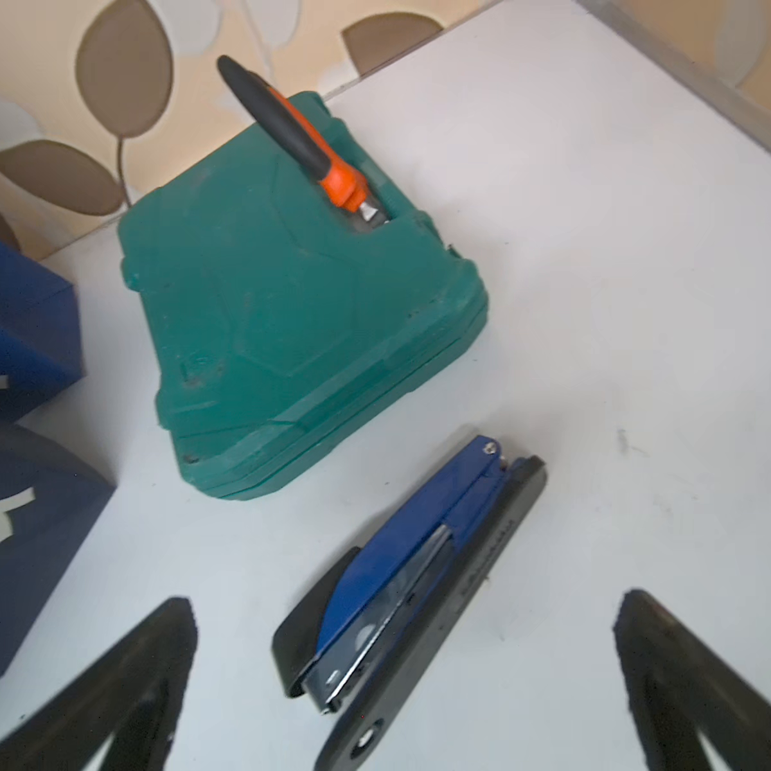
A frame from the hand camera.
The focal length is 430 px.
Fingertips to the blue stapler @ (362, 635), what's the distance? Give it in metres.
0.113
